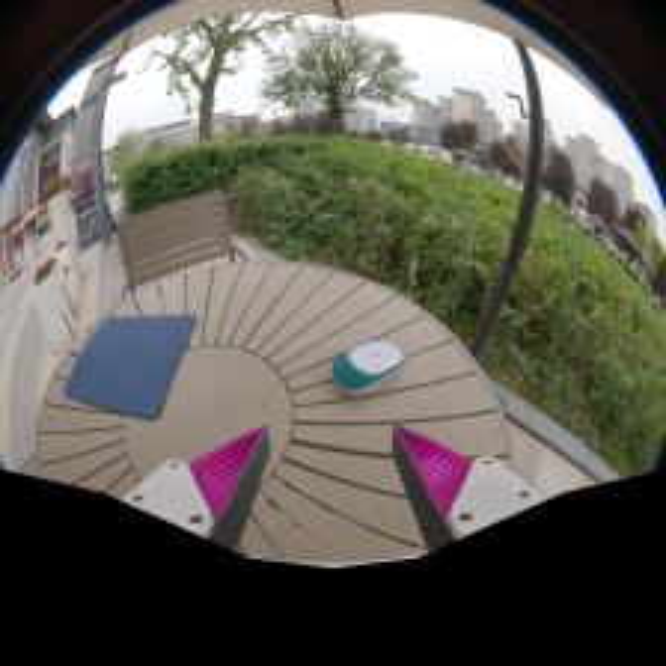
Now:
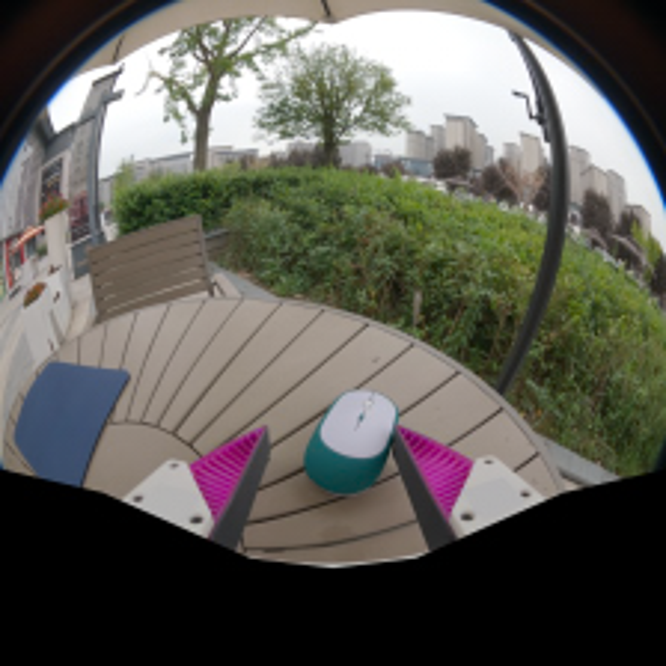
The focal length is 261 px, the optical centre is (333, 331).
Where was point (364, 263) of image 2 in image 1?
[365, 230]
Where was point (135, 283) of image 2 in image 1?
[163, 251]
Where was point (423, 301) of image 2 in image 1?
[418, 267]
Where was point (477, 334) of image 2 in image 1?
[465, 300]
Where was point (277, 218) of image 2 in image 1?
[284, 186]
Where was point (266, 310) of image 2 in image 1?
[291, 272]
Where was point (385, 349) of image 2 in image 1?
[374, 300]
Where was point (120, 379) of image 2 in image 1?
[188, 322]
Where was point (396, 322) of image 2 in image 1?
[394, 285]
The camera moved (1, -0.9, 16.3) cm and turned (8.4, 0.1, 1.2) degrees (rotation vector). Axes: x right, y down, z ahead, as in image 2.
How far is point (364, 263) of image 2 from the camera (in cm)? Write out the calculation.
Match in image 1: (365, 230)
Lens distortion: too large to triangulate
Estimated depth ≈ 164.3 cm
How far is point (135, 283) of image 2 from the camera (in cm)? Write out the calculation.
Match in image 1: (163, 251)
Lens distortion: too large to triangulate
Estimated depth ≈ 67.5 cm
